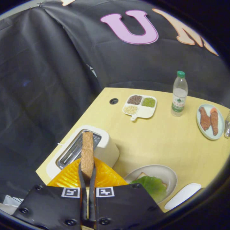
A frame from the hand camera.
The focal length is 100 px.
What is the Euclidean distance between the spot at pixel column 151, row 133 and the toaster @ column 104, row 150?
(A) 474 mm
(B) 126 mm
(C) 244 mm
C
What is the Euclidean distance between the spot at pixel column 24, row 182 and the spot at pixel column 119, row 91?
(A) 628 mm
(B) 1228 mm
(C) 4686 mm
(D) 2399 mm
B
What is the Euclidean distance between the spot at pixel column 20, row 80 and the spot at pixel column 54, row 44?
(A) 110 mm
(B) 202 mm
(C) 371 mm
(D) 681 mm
C
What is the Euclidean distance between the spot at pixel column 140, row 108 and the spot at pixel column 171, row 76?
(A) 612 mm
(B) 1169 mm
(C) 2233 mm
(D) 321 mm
D
